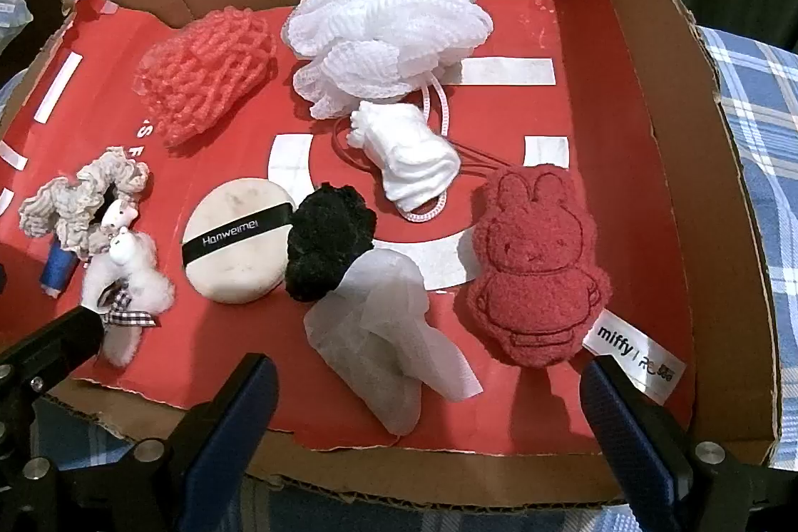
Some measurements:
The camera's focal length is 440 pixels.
Prompt: Would recording the width of the white bath pouf in place of the width of the black scrunchie underestimate or overestimate the true width of the black scrunchie? Format: JSON
Response: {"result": "overestimate"}

Prompt: Would someone be mistaken to describe the white bath pouf as bigger than the black scrunchie? Format: JSON
Response: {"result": "no"}

Prompt: To make the beige powder puff bump the white bath pouf by a sideways shove, should the shove go leftward or rightward, as the camera sees it? Format: JSON
Response: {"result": "rightward"}

Prompt: If the red bunny plush were pushed directly away from the black scrunchie, would it move to the left or right in the image? Format: JSON
Response: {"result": "right"}

Prompt: Splitting the picture with one vertical line so the white bath pouf and the beige powder puff land on different sides, which side gets the beige powder puff: right or left? Format: JSON
Response: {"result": "left"}

Prompt: Suppose this photo were printed on window glass so it reads correctly from indoors. Seen from outdoors, is the red bunny plush to the right or left of the black scrunchie? Format: JSON
Response: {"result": "left"}

